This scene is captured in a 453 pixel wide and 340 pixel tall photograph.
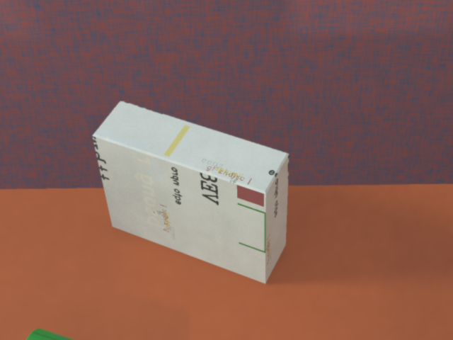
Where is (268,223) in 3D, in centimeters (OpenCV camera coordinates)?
(1.9, 2.4, 35.9)

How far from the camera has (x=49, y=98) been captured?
735 mm

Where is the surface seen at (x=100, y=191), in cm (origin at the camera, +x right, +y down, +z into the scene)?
(-6.8, 1.2, 43.3)

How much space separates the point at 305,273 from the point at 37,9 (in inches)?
14.85

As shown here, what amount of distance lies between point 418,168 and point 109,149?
1.628 ft

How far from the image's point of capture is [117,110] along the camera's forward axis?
0.375 meters

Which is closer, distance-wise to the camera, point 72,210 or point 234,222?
point 234,222

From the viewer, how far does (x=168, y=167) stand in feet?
1.171

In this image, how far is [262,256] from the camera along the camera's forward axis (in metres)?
0.374

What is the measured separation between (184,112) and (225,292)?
1.237 feet

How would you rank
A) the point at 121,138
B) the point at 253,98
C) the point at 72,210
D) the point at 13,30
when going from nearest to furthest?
the point at 121,138, the point at 72,210, the point at 13,30, the point at 253,98

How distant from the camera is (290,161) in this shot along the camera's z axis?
31.26 inches

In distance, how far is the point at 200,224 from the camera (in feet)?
1.240

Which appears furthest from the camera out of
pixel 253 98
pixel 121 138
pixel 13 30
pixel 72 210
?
pixel 253 98

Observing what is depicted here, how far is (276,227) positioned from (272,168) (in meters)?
0.038

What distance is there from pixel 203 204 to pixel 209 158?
2.4cm

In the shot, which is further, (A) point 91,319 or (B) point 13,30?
(B) point 13,30

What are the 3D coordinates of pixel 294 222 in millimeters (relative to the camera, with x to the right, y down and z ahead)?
(35, 27, 415)

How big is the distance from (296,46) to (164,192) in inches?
13.62

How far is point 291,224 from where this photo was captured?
0.414 m

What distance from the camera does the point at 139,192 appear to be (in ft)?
1.252

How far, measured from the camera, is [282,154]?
354 millimetres
